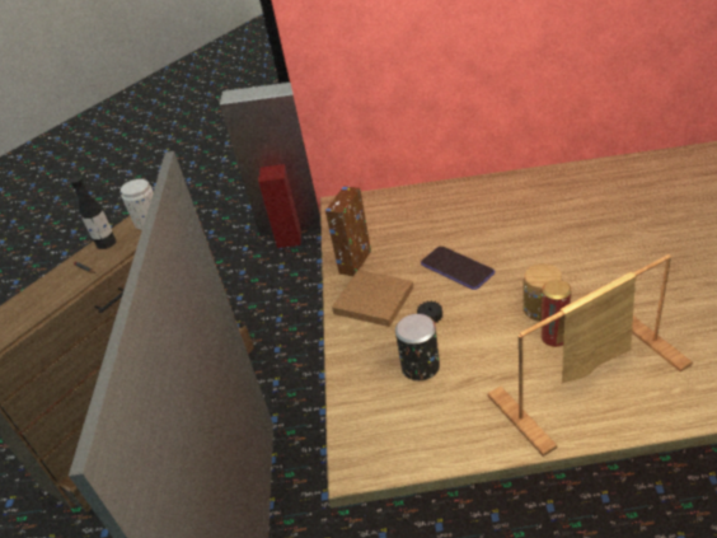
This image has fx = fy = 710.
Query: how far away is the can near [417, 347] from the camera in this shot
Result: 1.26 m
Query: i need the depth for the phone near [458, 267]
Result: 1.55 m
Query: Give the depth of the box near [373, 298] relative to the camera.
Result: 1.49 m
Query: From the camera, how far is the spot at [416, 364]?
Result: 1.29 m
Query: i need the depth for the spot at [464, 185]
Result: 1.80 m
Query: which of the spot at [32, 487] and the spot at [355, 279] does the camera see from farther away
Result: the spot at [32, 487]
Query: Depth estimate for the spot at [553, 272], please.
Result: 1.36 m
